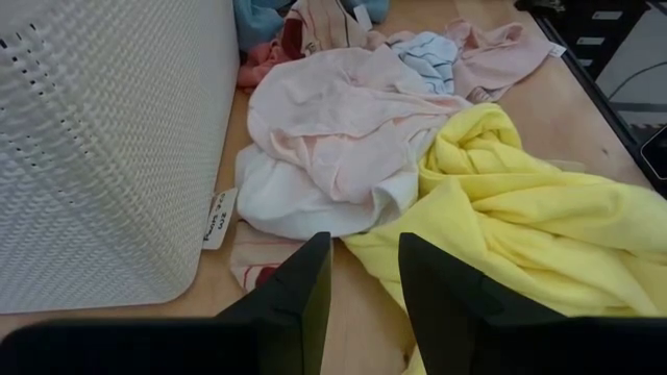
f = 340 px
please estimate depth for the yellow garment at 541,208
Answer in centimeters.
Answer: 18.5cm.
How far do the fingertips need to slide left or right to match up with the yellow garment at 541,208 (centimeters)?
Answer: Right 10.4cm.
